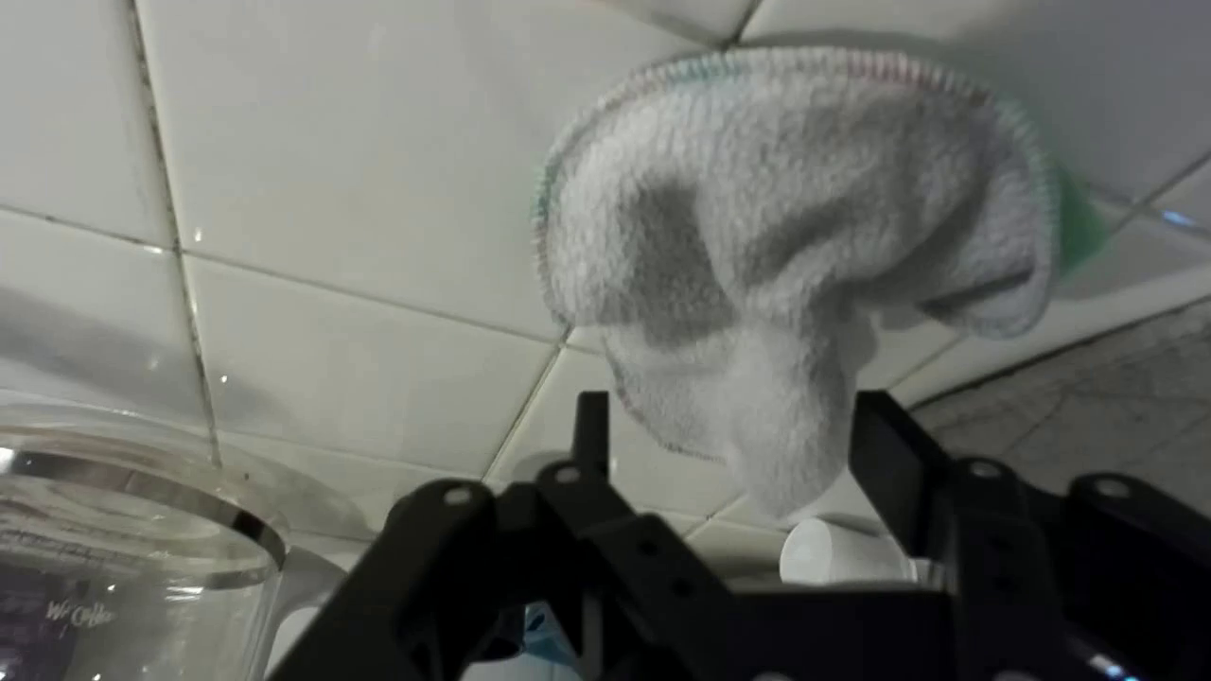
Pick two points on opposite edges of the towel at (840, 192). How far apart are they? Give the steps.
True size ≈ 10.8 cm
Edges: (613, 374), (980, 82)
Size in pixels = sqrt((980 - 613)^2 + (374 - 82)^2) = 469 px
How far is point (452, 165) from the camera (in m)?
0.164
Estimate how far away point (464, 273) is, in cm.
19.6
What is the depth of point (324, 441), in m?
0.283
